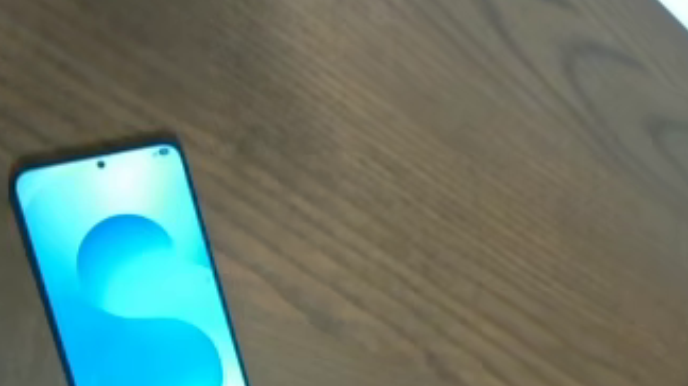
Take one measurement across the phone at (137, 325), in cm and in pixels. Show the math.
True span ≈ 7.3 cm
Opposite edges: (57, 348), (223, 302)
Apparent span = √((223 - 57)² + (348 - 302)²) = 172 px
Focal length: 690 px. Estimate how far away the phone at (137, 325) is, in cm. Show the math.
Depth = focal length · true span / apparent span = 690 · 7.3 / 172 = 29.3 cm
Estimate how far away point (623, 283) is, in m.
0.508
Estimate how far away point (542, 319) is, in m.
0.456
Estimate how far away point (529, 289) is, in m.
0.452
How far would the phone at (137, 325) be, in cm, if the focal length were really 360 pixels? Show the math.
Depth = focal length · true span / apparent span = 360 · 7.3 / 172 = 15.3 cm
